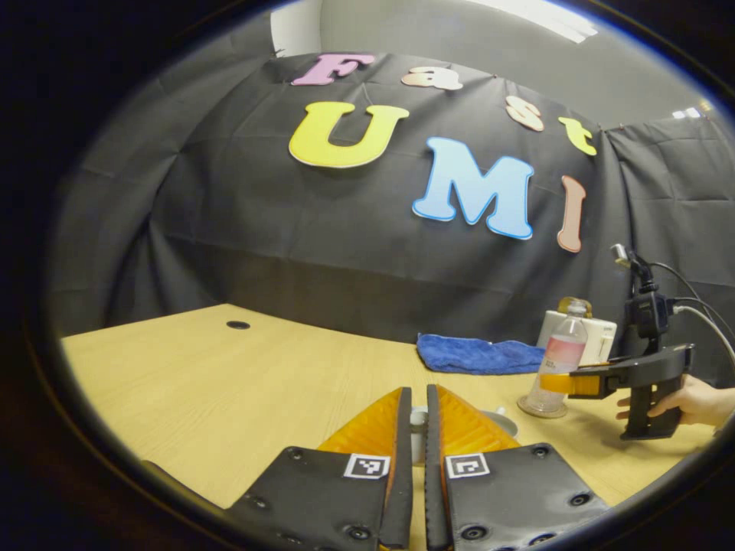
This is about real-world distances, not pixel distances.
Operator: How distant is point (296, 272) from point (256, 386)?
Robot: Approx. 409 mm
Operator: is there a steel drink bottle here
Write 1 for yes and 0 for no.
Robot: 0
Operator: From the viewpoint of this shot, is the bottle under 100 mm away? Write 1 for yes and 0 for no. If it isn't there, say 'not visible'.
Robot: 0
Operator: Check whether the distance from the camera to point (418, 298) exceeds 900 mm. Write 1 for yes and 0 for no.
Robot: 0
